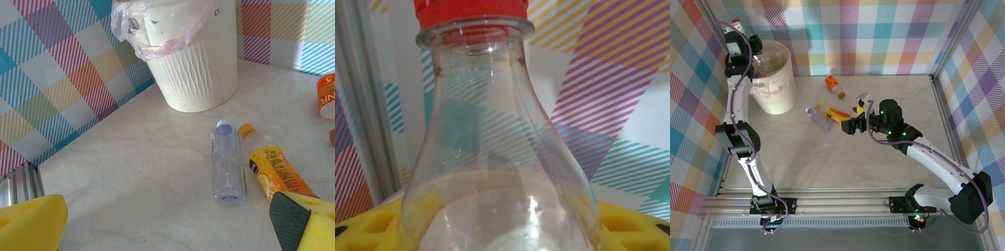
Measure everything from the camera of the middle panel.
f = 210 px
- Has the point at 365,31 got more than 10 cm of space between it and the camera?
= Yep
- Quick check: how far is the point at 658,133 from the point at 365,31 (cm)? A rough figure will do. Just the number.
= 37
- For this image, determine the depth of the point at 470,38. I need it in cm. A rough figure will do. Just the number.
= 7
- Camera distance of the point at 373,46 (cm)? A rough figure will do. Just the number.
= 25
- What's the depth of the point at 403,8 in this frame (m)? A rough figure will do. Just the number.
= 0.23
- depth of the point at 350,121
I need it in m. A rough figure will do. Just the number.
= 0.29
